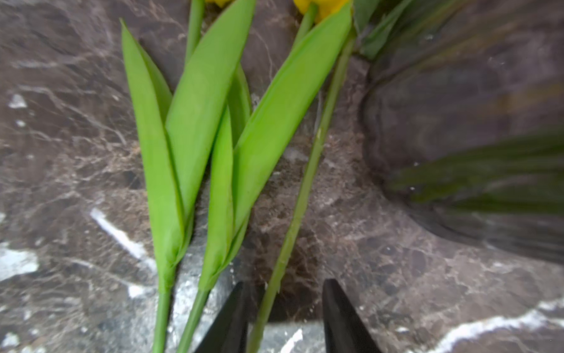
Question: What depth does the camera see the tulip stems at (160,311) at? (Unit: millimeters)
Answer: 103mm

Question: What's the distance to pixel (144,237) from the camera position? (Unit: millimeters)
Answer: 105mm

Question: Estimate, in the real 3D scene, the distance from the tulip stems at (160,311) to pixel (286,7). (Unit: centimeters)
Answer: 15.2cm

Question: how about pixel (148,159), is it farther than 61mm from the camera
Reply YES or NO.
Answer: YES

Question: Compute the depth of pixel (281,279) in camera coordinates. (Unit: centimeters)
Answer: 10.9cm

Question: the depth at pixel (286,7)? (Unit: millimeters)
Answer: 104mm

